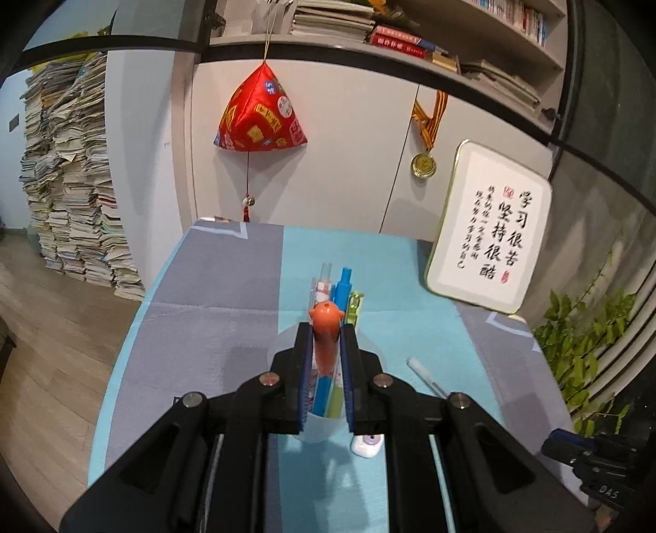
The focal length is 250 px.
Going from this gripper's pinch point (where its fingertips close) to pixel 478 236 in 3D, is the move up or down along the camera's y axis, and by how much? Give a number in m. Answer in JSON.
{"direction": "up", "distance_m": 0.081}

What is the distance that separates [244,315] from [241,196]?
0.427 meters

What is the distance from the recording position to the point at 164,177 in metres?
0.488

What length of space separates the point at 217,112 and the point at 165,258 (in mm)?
446

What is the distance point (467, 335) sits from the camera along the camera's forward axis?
0.301m

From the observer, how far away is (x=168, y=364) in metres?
0.206

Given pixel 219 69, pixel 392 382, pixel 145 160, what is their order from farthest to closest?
1. pixel 145 160
2. pixel 219 69
3. pixel 392 382

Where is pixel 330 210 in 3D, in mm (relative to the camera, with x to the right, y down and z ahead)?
(2, -150, 646)

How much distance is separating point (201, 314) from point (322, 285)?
182mm

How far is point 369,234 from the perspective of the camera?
1.497 ft

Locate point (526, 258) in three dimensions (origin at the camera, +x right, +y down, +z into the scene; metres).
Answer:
(0.322, -0.014, 0.318)

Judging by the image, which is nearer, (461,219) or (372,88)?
(461,219)

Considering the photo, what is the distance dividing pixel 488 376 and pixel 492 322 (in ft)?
0.338

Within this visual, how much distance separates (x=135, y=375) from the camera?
0.183 metres

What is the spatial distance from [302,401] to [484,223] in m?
0.364

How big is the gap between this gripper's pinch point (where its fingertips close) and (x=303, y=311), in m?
0.170

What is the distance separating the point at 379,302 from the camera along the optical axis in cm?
32.7

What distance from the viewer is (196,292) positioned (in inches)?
11.26

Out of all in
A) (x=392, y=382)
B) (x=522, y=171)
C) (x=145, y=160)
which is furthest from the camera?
(x=145, y=160)

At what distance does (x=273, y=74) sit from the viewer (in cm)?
39.4

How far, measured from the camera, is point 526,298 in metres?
0.726

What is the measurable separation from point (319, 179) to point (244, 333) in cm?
44.4

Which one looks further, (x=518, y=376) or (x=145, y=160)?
(x=145, y=160)

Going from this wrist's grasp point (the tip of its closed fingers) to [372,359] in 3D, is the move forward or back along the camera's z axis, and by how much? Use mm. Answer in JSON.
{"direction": "back", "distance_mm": 38}

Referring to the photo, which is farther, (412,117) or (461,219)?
(412,117)

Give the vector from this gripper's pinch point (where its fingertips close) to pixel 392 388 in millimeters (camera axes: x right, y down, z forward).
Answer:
(20, 3, -60)

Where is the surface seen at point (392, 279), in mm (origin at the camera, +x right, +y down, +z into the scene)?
(94, 18, 368)
